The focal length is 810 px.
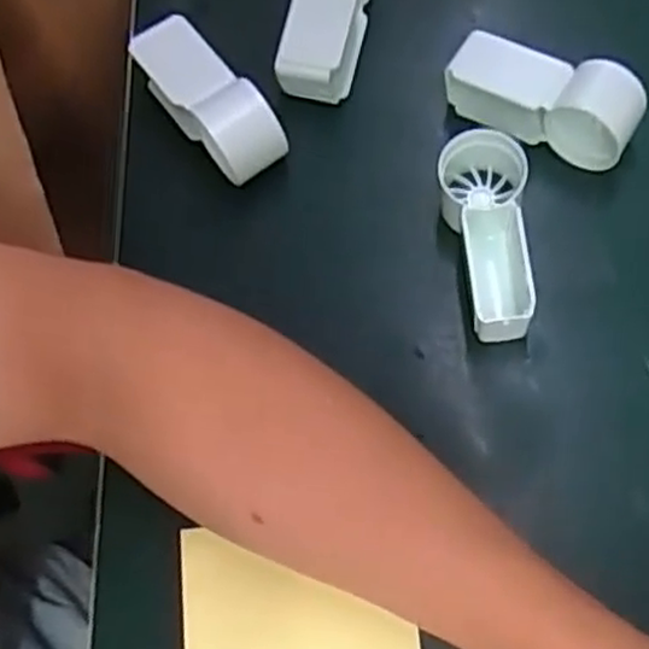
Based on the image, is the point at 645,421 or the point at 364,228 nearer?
the point at 645,421

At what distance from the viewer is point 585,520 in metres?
0.357

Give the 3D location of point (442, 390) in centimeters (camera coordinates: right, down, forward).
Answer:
(5.6, 3.2, 37.9)

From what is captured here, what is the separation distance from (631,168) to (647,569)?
200 millimetres

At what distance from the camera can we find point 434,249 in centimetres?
41.1

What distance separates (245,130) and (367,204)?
0.067 meters

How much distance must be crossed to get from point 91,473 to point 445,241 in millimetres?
766

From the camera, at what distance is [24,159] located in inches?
14.27

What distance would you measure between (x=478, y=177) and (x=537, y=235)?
0.137ft

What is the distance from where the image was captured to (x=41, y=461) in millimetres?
1065

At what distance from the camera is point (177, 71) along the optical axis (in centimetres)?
42.4

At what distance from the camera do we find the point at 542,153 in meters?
0.414

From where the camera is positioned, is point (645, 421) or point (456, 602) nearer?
point (456, 602)

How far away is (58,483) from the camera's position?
1078 mm

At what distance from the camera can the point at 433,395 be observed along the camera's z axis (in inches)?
14.96

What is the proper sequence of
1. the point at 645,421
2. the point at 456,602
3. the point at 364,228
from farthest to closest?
the point at 364,228
the point at 645,421
the point at 456,602

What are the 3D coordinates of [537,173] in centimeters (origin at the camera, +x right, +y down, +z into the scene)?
(10.9, -7.5, 41.5)

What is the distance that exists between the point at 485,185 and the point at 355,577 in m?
0.208

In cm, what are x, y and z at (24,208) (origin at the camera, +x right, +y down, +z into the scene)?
(-12.3, -4.6, 37.0)

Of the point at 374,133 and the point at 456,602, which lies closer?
the point at 456,602

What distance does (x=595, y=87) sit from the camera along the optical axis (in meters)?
0.383

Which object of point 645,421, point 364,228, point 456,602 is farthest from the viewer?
point 364,228

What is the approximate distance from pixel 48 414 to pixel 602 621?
8.62 inches
